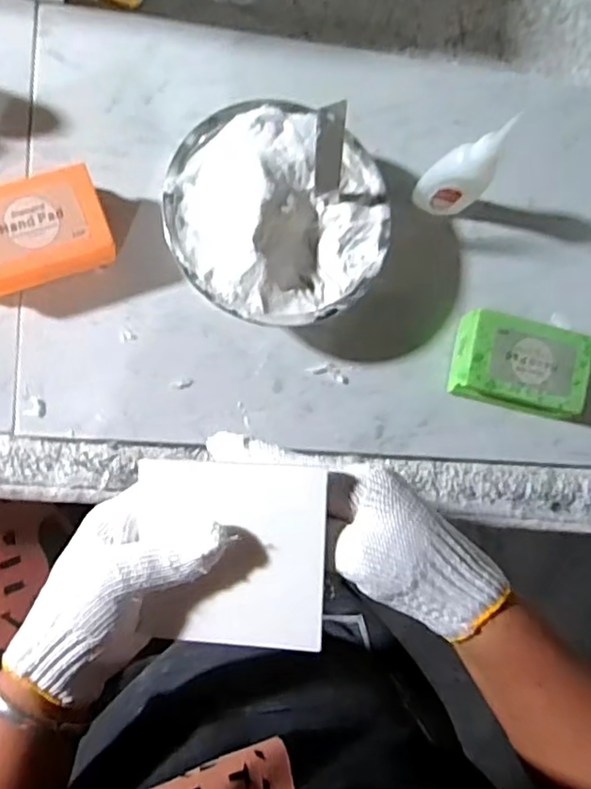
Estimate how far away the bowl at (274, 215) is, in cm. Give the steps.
Opposite edges: (161, 212), (391, 214)
Physical size ≈ 15.9 cm
Apparent size = sqrt((391 - 161)^2 + (214 - 212)^2) = 230 px
Focal length ≈ 630 px
Distance = focal length * physical size / apparent size = 630 * 15.9 / 230 = 43.6 cm
